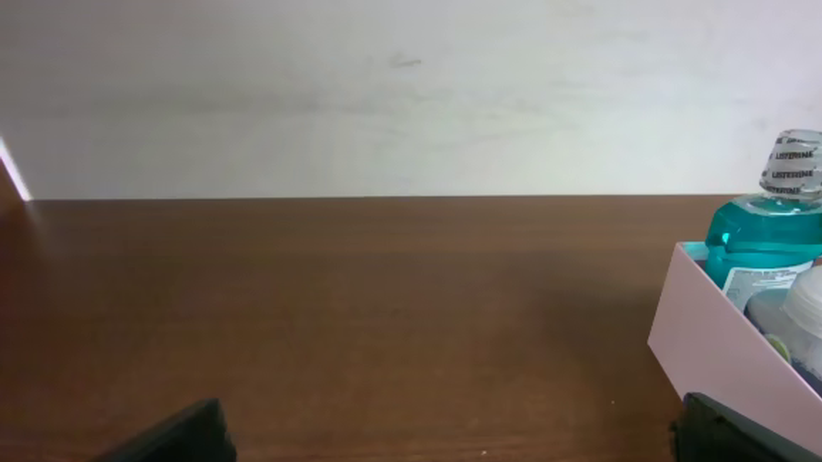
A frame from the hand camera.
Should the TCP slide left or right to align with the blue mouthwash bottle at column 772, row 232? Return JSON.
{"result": "right"}
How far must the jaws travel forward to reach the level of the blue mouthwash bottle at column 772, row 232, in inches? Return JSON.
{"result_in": 7}
